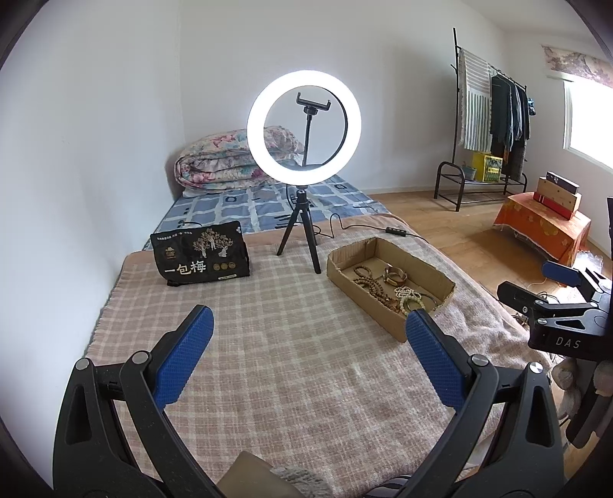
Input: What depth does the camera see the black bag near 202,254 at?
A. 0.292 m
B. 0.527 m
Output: B. 0.527 m
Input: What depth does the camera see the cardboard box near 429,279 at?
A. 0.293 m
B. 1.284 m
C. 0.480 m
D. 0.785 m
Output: C. 0.480 m
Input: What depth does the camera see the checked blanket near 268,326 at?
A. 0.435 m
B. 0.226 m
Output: A. 0.435 m
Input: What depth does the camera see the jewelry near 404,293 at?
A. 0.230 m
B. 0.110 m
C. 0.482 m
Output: C. 0.482 m
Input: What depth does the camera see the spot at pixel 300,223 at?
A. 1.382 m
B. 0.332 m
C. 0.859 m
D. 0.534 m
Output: C. 0.859 m
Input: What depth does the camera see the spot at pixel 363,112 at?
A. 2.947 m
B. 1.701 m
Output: B. 1.701 m
